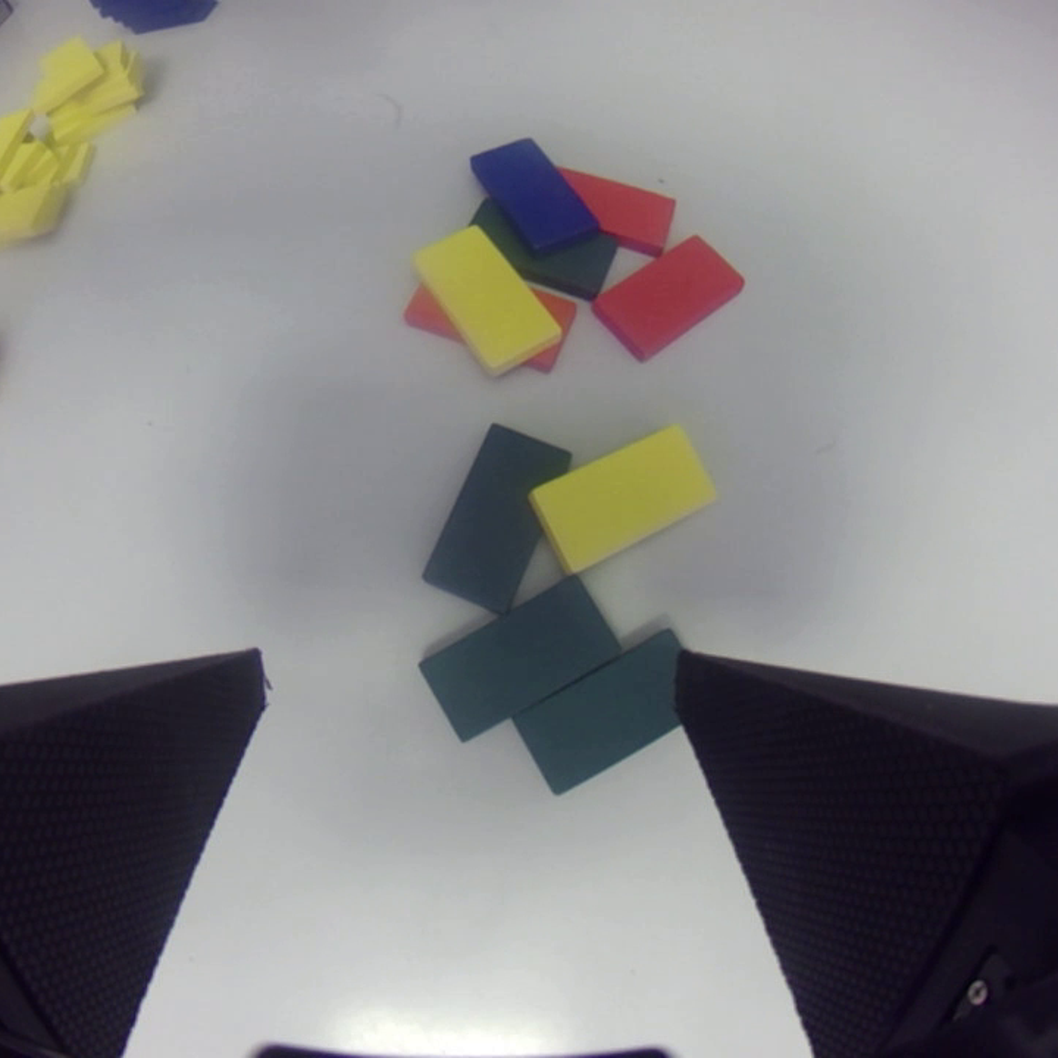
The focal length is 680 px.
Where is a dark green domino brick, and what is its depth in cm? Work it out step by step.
Position in the image: (534, 651)
Opposite edges: (440, 703), (599, 613)
Size in the image = sqrt((599 - 440)**2 + (703 - 613)**2) = 183 px
Actual size ~ 4.1 cm
Distance from the camera = focal length * actual size / size in the image = 680 * 4.1 / 183 = 15.2 cm
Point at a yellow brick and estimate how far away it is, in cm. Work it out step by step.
Position in the image: (638, 490)
Opposite edges: (603, 457), (643, 536)
Size in the image = sqrt((643 - 603)**2 + (536 - 457)**2) = 89 px
Actual size ~ 2.1 cm
Distance from the camera = focal length * actual size / size in the image = 680 * 2.1 / 89 = 16.0 cm
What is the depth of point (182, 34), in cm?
23.9
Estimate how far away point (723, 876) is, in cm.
13.5
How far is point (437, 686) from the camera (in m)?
0.147
